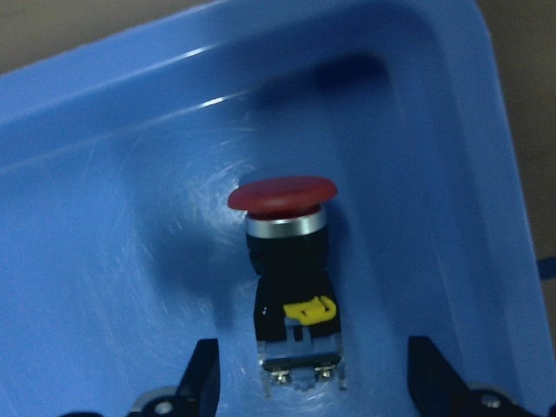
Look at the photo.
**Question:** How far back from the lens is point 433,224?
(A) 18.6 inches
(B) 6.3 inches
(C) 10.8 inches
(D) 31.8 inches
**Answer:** (B)

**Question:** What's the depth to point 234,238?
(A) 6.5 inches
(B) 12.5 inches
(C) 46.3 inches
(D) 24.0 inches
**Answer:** (A)

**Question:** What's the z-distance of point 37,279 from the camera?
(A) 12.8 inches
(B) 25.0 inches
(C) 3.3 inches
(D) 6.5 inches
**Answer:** (D)

